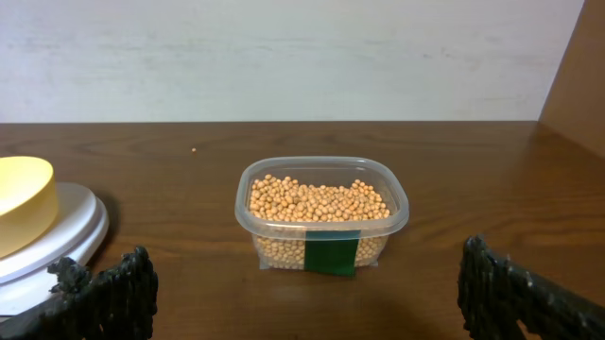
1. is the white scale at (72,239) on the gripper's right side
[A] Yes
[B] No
B
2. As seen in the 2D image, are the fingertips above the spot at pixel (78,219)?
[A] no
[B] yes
A
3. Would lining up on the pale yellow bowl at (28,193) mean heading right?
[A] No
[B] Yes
A
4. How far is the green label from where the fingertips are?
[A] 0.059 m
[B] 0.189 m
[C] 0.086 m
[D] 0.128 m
B
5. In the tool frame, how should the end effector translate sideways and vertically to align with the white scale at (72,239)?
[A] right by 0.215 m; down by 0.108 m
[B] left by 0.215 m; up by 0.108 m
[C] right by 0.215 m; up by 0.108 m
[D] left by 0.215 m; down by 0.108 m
D
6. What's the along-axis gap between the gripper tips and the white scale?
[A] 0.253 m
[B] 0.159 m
B
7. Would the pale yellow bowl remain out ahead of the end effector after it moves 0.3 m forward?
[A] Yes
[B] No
B
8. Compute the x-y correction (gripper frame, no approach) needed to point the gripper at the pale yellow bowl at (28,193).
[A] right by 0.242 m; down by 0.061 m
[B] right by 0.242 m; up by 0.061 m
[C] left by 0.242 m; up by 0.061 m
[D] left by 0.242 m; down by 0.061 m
D
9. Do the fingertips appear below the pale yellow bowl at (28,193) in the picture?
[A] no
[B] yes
B
